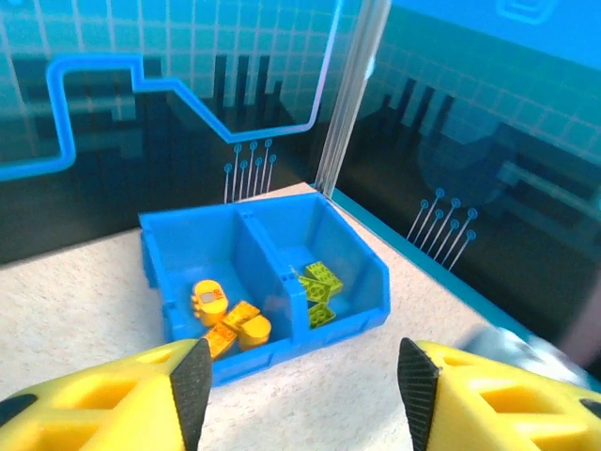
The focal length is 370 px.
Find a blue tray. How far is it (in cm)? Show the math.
Position in the image: (247, 246)
Edges: (245, 202), (293, 357)
Span in the image = √((293 − 245)² + (357 − 202)²) = 162 px
Actual span ≈ 25.0 cm
Depth = focal length × actual span ÷ span in the image = 370 × 25.0 ÷ 162 = 57.1 cm
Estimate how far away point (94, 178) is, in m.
0.559
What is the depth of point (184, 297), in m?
0.553
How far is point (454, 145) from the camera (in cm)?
67.8
